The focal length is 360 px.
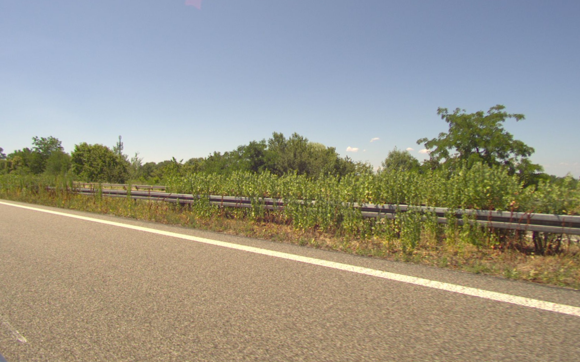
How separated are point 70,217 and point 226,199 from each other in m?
5.93

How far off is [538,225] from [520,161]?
96.3 ft

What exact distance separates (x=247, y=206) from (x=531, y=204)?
6.75 metres

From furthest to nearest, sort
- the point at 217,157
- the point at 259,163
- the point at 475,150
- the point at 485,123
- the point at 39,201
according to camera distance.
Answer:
the point at 217,157 → the point at 259,163 → the point at 475,150 → the point at 485,123 → the point at 39,201

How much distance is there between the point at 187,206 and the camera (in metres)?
12.9

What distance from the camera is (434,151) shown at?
97.8 feet

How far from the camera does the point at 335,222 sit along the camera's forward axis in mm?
8295

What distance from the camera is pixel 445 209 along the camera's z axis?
7159 mm

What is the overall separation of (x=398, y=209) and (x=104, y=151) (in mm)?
78135

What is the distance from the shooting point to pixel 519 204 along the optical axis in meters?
6.49

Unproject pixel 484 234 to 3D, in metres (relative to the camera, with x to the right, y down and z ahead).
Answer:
(3.30, 0.88, 6.39)

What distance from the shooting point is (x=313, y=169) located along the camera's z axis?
128ft

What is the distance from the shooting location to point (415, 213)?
7.48 metres

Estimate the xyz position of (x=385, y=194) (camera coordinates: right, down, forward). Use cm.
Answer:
(209, 28, 808)

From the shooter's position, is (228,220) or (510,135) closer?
(228,220)

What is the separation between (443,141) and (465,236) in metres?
24.1

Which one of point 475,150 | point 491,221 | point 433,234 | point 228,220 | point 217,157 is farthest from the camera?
point 217,157

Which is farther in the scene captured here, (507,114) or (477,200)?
(507,114)

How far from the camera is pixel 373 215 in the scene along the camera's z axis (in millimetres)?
8068

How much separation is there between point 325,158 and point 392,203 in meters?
36.0

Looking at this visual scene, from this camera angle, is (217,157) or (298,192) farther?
(217,157)

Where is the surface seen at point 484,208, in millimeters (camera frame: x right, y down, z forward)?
(3734, 506, 7197)

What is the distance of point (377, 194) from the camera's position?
822 centimetres
